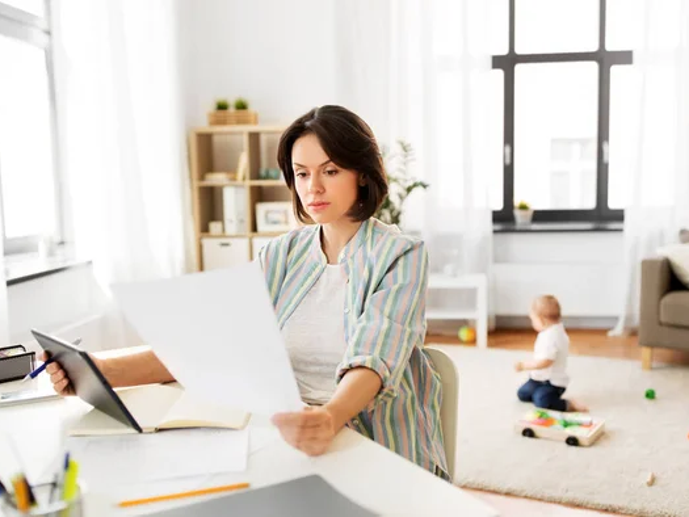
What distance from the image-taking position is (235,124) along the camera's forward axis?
4853 millimetres

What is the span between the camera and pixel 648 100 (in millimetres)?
4814

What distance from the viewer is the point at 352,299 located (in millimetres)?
1395

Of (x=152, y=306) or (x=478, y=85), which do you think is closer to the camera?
(x=152, y=306)

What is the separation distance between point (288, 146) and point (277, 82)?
3.71m

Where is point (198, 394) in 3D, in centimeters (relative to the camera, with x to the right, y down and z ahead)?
(-20, 18, 109)

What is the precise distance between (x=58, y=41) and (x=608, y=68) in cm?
327

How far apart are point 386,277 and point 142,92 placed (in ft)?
10.3

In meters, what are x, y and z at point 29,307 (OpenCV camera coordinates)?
(-1.28, 0.20, 3.34)

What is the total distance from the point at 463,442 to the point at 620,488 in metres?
0.64

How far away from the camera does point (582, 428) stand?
9.86 feet

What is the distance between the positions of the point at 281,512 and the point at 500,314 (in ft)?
14.3

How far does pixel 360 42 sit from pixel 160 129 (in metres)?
1.41

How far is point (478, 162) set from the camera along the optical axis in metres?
5.03

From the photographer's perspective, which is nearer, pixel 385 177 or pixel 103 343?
pixel 385 177

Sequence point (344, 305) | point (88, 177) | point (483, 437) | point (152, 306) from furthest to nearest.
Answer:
point (88, 177)
point (483, 437)
point (344, 305)
point (152, 306)

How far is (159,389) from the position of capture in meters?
1.37

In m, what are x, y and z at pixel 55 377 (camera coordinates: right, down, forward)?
(-0.47, 0.19, 1.32)

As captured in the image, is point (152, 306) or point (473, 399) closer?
point (152, 306)

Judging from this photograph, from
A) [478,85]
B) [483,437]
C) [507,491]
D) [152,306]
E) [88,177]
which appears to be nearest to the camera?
[152,306]

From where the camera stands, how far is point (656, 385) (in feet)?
12.3

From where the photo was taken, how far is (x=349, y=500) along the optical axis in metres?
0.92

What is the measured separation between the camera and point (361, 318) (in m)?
1.34
